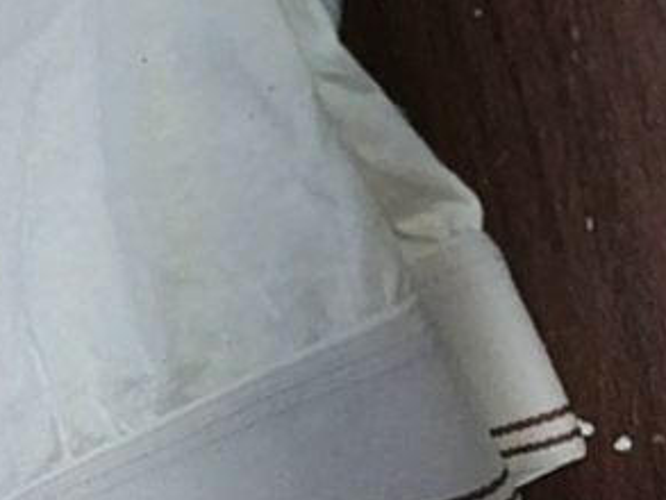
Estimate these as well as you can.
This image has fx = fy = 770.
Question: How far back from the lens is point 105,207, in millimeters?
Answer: around 130 mm

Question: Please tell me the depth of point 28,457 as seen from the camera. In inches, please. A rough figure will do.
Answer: around 5 in

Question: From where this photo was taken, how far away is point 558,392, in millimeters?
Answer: around 105 mm

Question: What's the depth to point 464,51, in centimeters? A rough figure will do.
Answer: around 11 cm

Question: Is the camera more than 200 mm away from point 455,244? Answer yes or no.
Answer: no

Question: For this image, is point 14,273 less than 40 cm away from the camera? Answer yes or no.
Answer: yes

